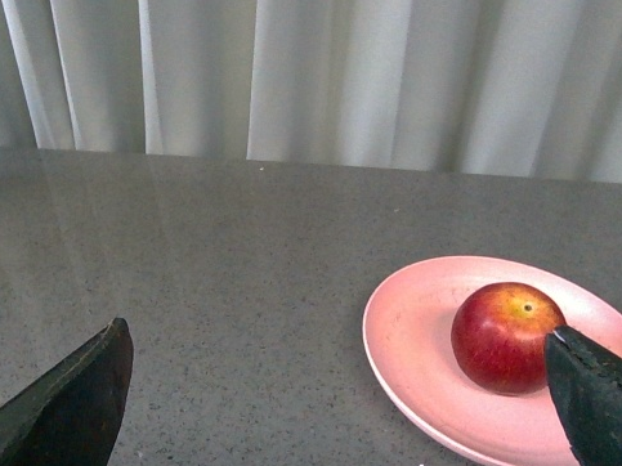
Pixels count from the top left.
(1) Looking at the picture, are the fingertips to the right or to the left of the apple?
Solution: left
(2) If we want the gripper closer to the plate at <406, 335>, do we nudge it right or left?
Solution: right
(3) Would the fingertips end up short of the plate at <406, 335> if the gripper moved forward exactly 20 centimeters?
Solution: yep
